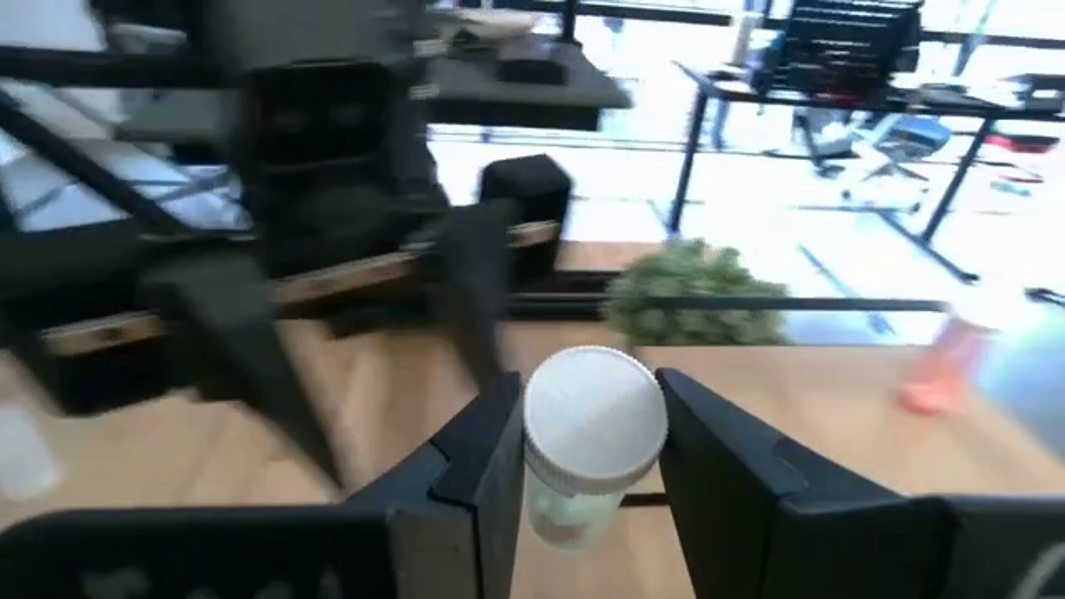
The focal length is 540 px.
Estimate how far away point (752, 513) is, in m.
0.064
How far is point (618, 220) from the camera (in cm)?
264.7
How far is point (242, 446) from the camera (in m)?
0.409
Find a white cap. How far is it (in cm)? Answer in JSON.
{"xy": [593, 393], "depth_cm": 9.5}
